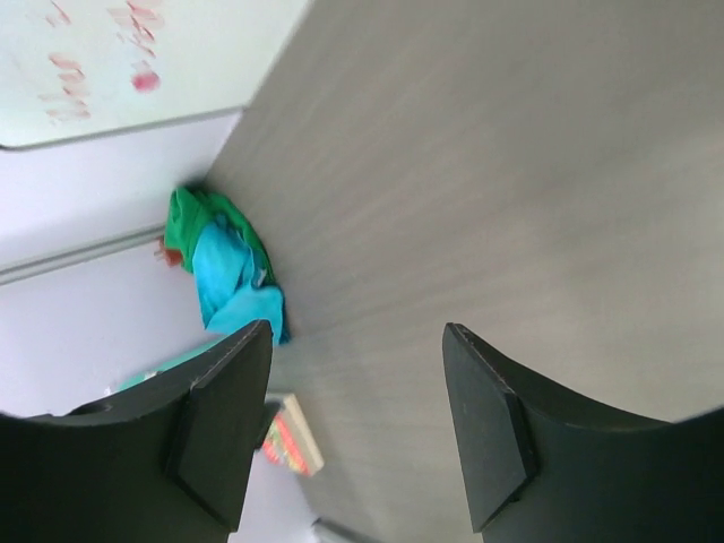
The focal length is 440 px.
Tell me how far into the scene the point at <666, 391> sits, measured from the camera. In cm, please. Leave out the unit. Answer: 30.5
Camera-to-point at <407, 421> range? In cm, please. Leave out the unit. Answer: 55.7
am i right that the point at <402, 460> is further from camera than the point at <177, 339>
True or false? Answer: false
